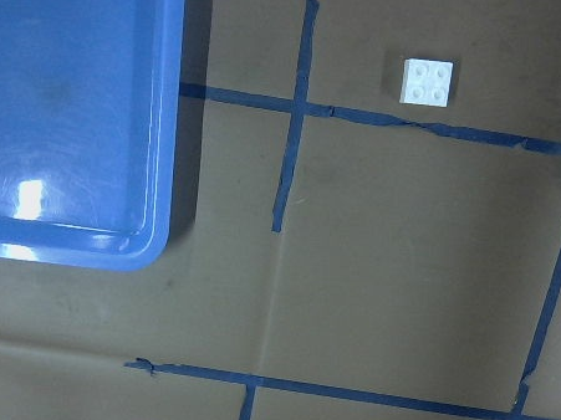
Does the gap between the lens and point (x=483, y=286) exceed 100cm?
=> No.
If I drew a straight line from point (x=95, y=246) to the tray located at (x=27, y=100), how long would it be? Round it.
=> Somewhere around 12cm.
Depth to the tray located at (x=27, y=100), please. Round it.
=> I'd estimate 45cm.
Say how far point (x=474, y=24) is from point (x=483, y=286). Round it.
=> They're about 21cm apart.
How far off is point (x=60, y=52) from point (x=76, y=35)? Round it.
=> Best guess: 2cm.
